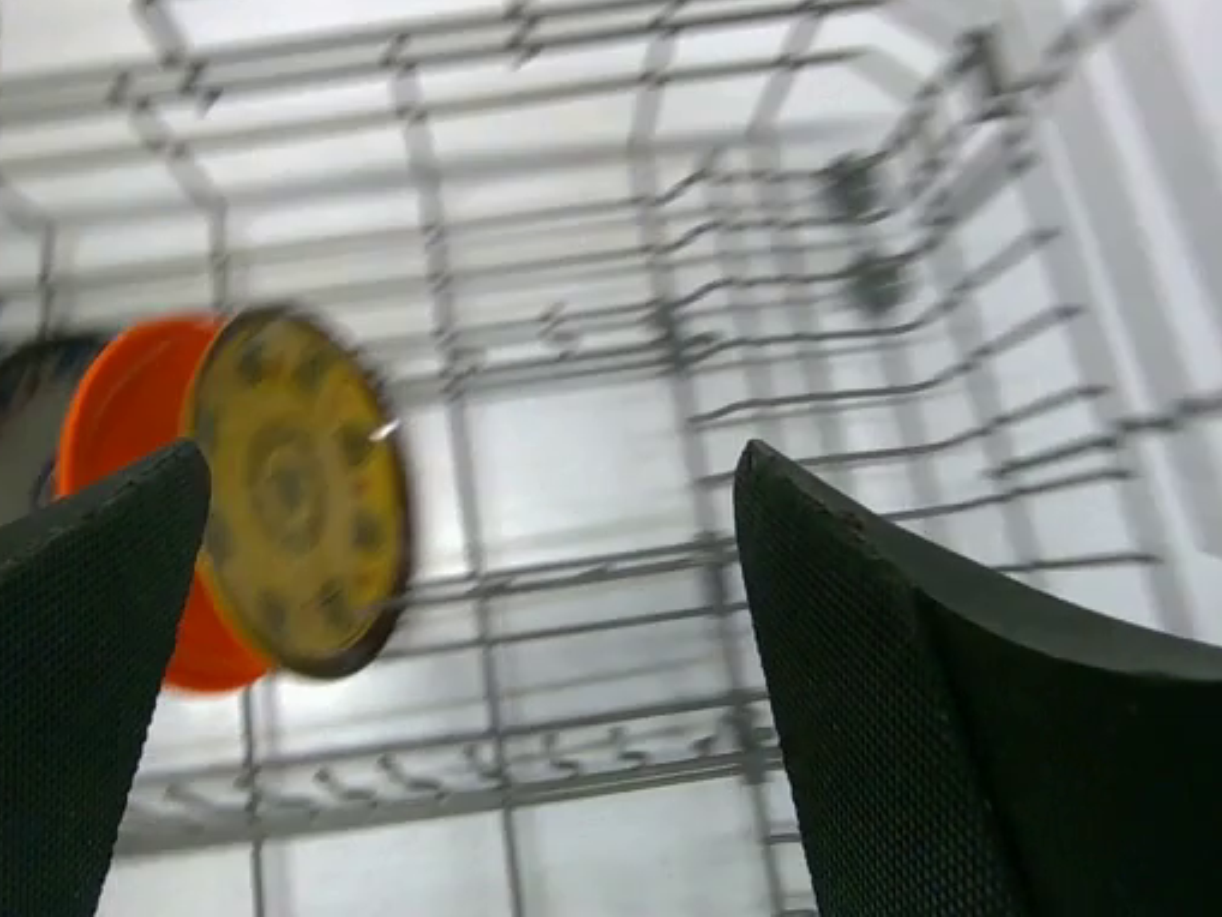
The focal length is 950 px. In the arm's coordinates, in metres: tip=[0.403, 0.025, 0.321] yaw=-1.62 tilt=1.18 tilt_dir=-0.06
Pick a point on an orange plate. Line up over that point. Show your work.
Orange plate: at (123, 423)
Where the gripper would land: (478, 576)
Gap right in the image ≈ -0.133 m
Gap up in the image ≈ 0.047 m
Image right, in the arm's axes = (cos(yaw), sin(yaw)) = (cos(-1.62), sin(-1.62)) = (-0.049, -0.999)
Image up, in the arm's axes = (-sin(yaw), cos(yaw)) = (0.999, -0.049)
Move = gap right × image right + gap up × image up = -0.133 × (-0.049, -0.999) + 0.047 × (0.999, -0.049) = (0.053, 0.131) m
Goal = tip + move = (0.403, 0.025) + (0.053, 0.131) = (0.456, 0.156) m
Distance to move = √(0.053² + 0.131²) = 0.141 m
Lined up before the move (within 0.02 m)? 0.141 ≥ 0.02, so no
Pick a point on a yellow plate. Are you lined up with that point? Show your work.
Yellow plate: at (298, 486)
Where the gripper would land: (478, 576)
Gap right in the image ≈ -0.075 m
Gap up in the image ≈ 0.031 m
Image right, in the arm's axes = (cos(yaw), sin(yaw)) = (cos(-1.62), sin(-1.62)) = (-0.049, -0.999)
Image up, in the arm's axes = (-sin(yaw), cos(yaw)) = (0.999, -0.049)
Move = gap right × image right + gap up × image up = -0.075 × (-0.049, -0.999) + 0.031 × (0.999, -0.049) = (0.035, 0.073) m
Goal = tip + move = (0.403, 0.025) + (0.035, 0.073) = (0.438, 0.098) m
Distance to move = √(0.035² + 0.073²) = 0.081 m
Lined up (within 0.02 m)? 0.081 ≥ 0.02, so no
